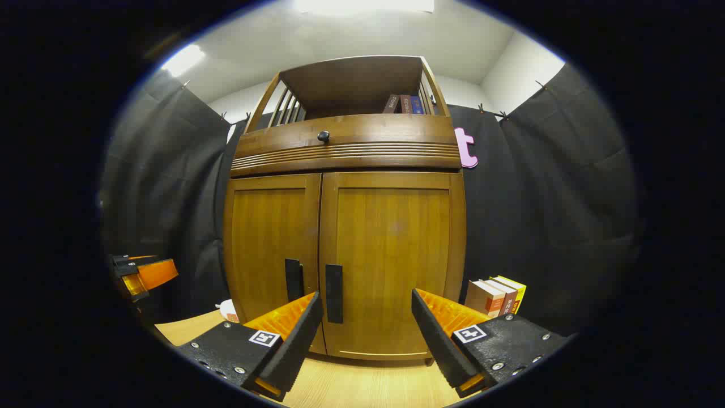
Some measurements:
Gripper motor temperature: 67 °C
need distance the point at [382, 137] to the point at [420, 247]
In centimeters, please. Don't use digits.

Twenty-six centimetres.

How far is the point at [335, 303] from me, looking through this camera? In centimeters, please. Don't use digits.

Twenty-eight centimetres.

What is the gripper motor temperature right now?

67 °C

Looking at this photo, would you say the point at [393, 344] is nearer to the camera than the point at [448, 112]?

Yep.

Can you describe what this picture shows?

A wide-angle view shows a closed two-door cabinet with an open shelf on top, dark sheets hanging around it, and black and orange gripper fingers in the foreground.

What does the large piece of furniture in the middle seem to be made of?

It seems to be made of wood.

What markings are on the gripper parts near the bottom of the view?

They have square black and white tag markers on them.

